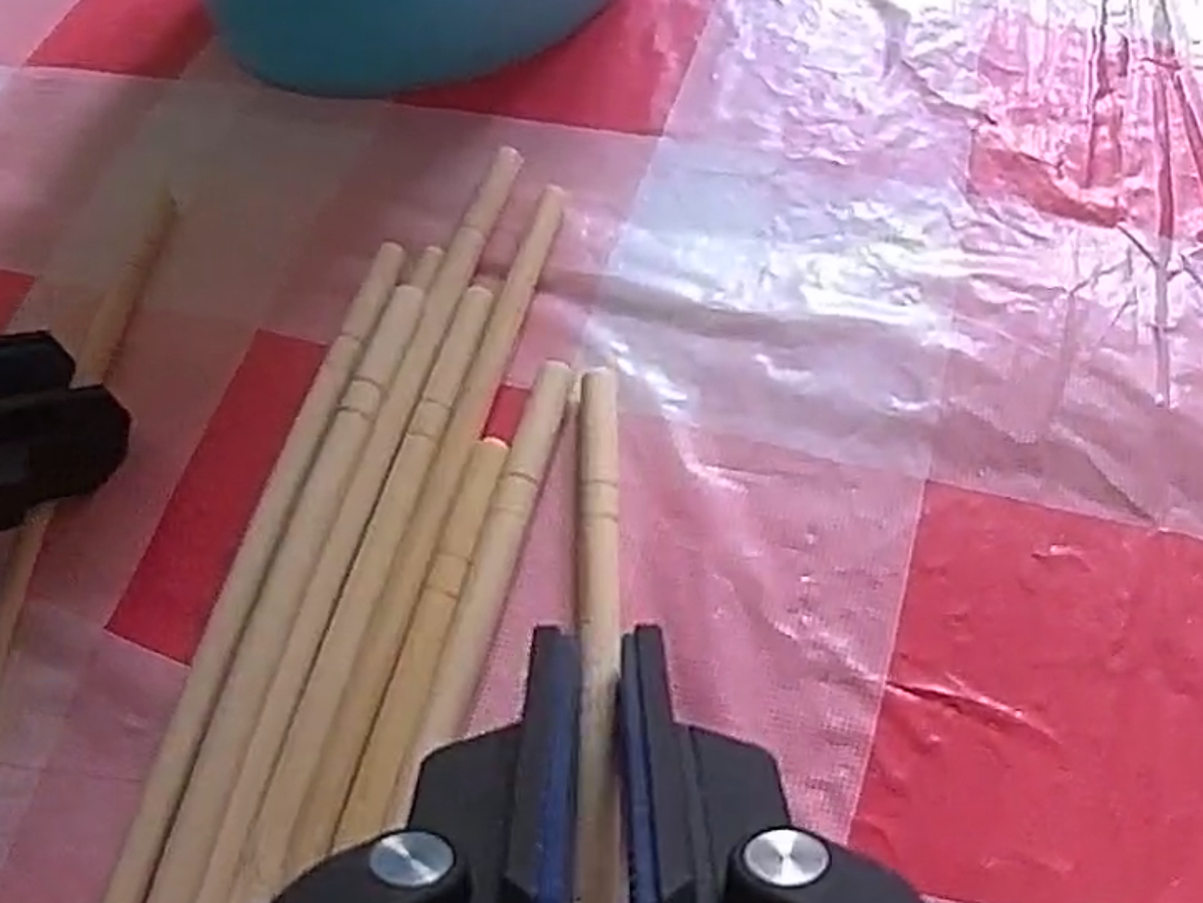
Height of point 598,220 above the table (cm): 0.0
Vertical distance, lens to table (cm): 12.9
